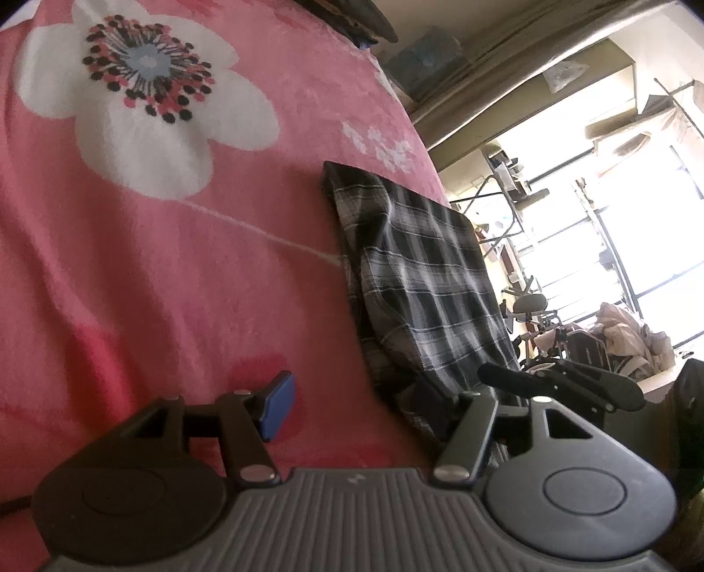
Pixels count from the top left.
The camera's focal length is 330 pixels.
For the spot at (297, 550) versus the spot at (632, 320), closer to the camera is the spot at (297, 550).
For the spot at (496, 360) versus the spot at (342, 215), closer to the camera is the spot at (342, 215).
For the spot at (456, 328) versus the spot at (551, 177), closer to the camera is the spot at (456, 328).
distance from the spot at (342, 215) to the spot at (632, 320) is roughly 71.0 inches
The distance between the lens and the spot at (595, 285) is 93.7 inches.
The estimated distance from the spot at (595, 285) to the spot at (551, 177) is 42.5 inches.
